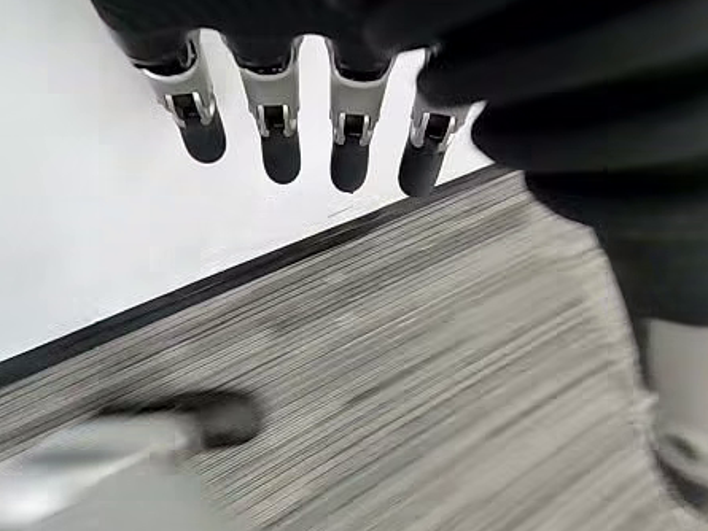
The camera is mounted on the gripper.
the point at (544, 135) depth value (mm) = 75
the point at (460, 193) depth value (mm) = 783
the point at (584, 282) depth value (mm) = 831
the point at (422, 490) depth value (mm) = 643
